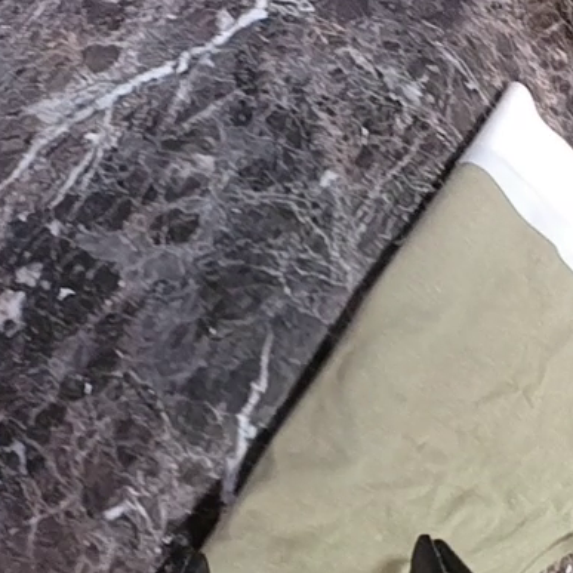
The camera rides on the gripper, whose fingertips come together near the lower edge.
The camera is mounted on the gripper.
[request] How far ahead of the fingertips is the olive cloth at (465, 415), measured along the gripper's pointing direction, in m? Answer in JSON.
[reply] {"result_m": 0.109}
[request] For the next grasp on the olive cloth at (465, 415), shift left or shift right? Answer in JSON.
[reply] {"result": "right"}
